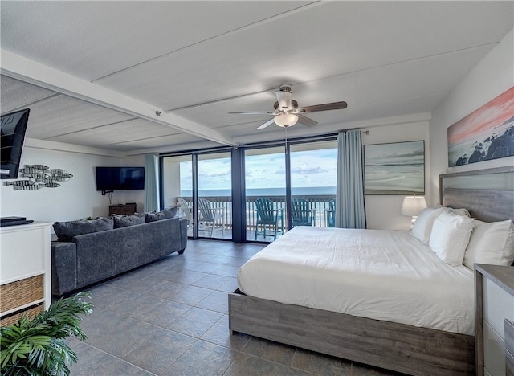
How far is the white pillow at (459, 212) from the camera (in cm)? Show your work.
Edge pixels: (448, 207), (469, 213)
True size ≈ 22.8 cm
Size in the image = √((469 − 448)² + (213 − 207)²) = 22 px
Focal length ≈ 220 px
Distance = focal length × true size / size in the image = 220 × 22.8 / 22 = 228.0 cm
